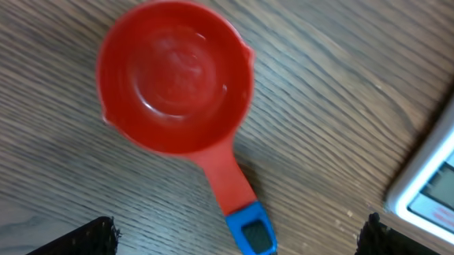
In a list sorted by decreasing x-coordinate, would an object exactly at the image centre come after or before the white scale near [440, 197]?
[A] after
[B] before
[A] after
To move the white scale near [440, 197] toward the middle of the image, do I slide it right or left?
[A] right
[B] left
[B] left
